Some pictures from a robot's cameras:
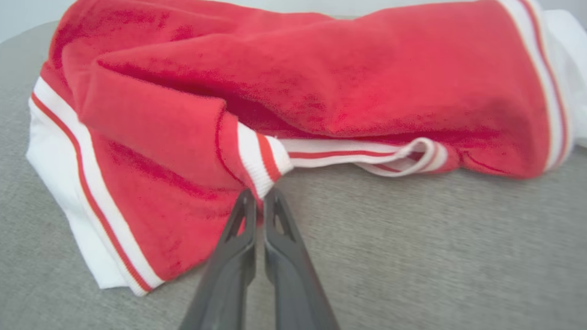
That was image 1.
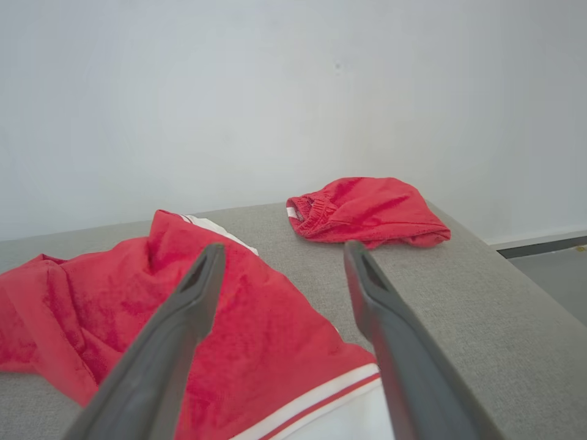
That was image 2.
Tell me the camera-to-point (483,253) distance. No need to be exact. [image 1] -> Approximately 11 cm
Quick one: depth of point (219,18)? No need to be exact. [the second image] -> Approximately 55 cm
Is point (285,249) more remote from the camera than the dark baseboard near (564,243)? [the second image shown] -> No
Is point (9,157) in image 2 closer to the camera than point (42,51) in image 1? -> No
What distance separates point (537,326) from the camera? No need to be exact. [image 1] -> Approximately 9 cm
